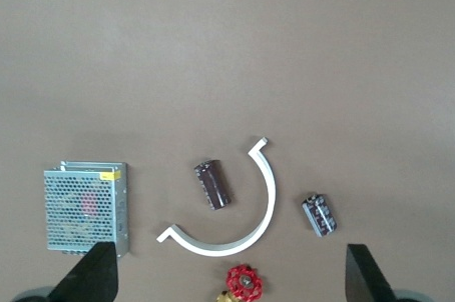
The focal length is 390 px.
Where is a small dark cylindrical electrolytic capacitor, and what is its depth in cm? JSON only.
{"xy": [208, 171], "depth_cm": 50.8}
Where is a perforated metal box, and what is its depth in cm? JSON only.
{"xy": [86, 193], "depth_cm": 51.5}
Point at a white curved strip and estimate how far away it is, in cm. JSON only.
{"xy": [199, 248], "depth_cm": 51.7}
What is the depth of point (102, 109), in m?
0.542
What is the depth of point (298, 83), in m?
0.510
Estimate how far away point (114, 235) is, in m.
0.515
